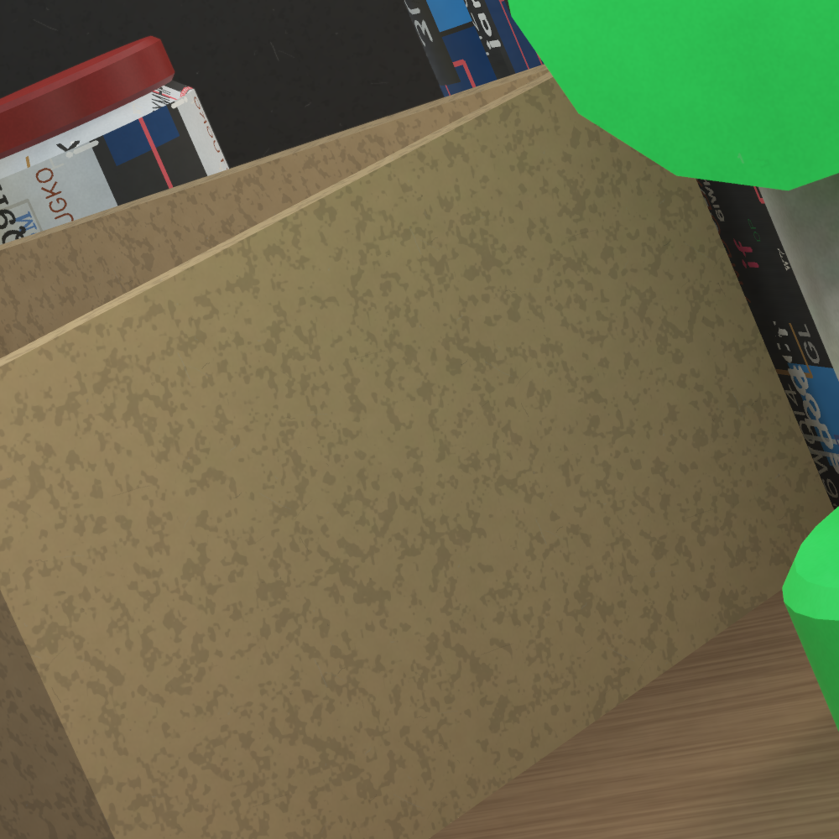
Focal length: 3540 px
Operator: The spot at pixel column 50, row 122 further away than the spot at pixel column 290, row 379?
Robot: Yes
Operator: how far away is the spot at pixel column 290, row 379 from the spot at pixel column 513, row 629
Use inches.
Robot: 2.8
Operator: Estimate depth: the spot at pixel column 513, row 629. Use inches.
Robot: 27.8
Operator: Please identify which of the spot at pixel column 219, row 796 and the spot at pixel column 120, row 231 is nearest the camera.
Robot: spot at pixel column 219, row 796
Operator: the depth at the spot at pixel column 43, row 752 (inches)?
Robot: 25.4
